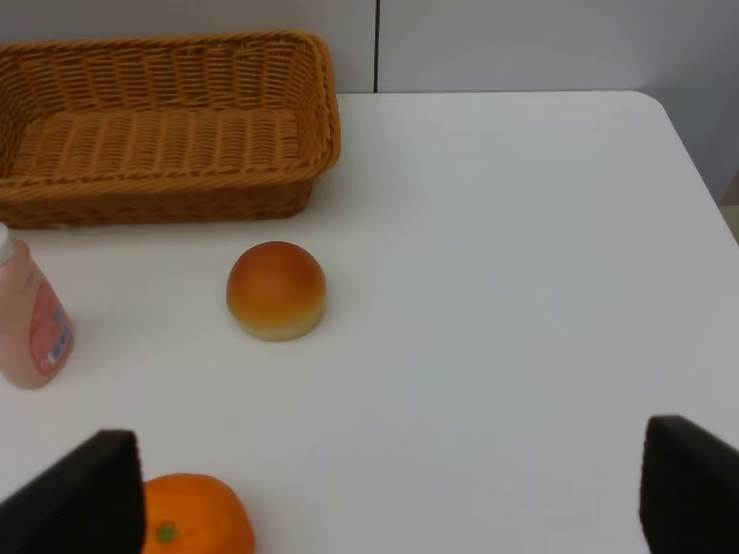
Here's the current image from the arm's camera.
Q1. Distance of the orange at [191, 513] relative to pixel [627, 522]?
A1. 228mm.

Q2. What's the distance to the orange at [191, 513] from the camera position?
A2. 333mm.

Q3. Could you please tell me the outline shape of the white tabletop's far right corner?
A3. Rounded

Q4. Is pixel [90, 465] more than 200mm from where the picture was taken?
A4. No.

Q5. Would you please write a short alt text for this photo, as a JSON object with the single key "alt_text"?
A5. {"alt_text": "A white table with a woven basket, a pink bottle, a shiny brown bun and an orange fruit, seen between two dark gripper fingers."}

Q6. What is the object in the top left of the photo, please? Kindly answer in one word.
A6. Basket

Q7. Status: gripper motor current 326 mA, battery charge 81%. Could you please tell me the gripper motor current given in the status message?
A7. 326 mA

